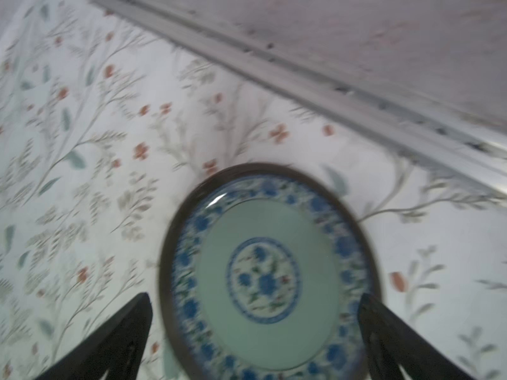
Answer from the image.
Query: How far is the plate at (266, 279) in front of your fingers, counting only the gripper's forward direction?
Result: about 1.8 inches
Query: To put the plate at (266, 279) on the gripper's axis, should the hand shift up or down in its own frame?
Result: down
